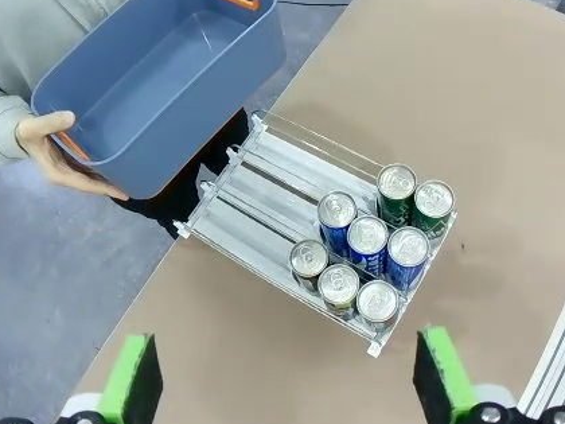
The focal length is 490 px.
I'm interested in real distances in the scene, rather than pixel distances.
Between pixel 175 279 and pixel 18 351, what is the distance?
1.380 metres

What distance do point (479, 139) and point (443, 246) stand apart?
20.2 cm

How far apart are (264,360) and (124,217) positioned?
132.9 centimetres

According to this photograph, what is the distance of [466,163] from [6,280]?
6.223 ft

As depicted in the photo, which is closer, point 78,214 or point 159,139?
point 159,139

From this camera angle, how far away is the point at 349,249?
65.3 centimetres

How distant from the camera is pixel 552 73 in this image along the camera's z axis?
78.2 cm

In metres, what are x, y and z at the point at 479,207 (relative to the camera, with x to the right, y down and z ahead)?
(0.310, -0.004, 0.721)

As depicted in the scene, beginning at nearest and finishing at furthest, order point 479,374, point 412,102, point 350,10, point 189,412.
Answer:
point 479,374 < point 189,412 < point 412,102 < point 350,10

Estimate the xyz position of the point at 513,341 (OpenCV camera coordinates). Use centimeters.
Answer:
(33.6, 19.2, 63.8)

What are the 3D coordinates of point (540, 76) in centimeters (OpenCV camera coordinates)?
(47.7, -24.7, 78.4)

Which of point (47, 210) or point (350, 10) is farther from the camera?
point (47, 210)

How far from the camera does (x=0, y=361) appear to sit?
170.5 centimetres

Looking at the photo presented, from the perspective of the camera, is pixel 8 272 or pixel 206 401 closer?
pixel 206 401

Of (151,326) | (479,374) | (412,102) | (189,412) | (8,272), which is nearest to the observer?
(479,374)

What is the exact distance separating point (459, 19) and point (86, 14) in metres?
0.685

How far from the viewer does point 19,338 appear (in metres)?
1.736

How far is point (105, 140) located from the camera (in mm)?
642

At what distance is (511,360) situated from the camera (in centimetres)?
62.8

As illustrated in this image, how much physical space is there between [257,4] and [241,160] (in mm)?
286

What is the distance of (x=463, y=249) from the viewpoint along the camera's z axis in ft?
2.305

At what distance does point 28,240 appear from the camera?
6.263 feet

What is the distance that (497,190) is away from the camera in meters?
0.726
